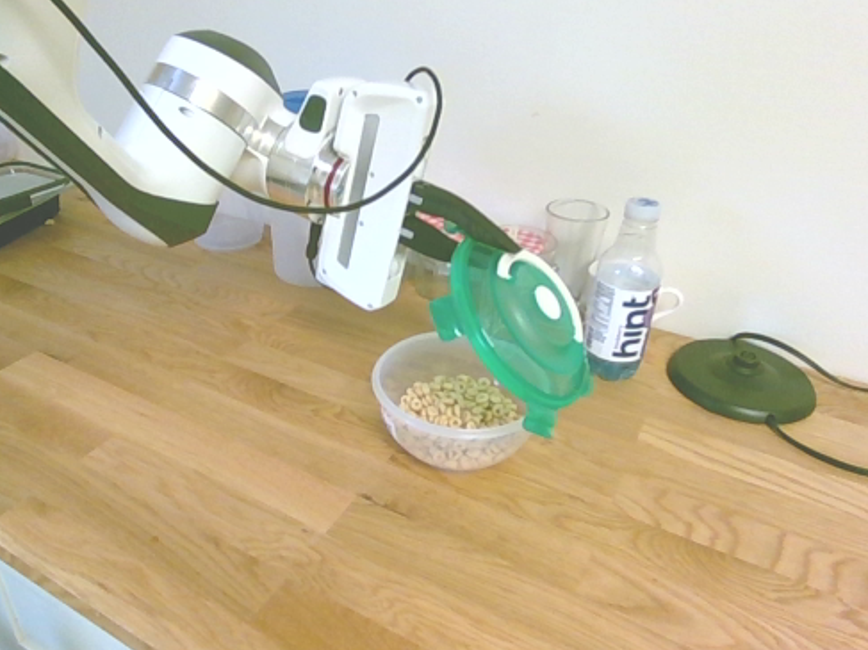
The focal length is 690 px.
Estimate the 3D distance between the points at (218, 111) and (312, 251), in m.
0.168
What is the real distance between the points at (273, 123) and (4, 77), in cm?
24.8
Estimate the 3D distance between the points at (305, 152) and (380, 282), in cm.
12.9
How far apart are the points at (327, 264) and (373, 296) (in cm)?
5.4
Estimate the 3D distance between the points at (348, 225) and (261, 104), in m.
0.126
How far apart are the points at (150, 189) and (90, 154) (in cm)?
6.5
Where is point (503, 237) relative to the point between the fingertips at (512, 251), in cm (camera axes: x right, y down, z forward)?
-0.8, -1.1, -0.6
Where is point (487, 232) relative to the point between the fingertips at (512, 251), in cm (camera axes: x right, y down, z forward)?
-2.1, -1.5, -0.6
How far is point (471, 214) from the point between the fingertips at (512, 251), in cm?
4.5
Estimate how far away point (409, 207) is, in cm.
57.5
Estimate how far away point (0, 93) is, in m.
0.391
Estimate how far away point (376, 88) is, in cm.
54.2
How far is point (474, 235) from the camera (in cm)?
55.1
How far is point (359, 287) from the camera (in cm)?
62.3
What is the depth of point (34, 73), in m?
0.393
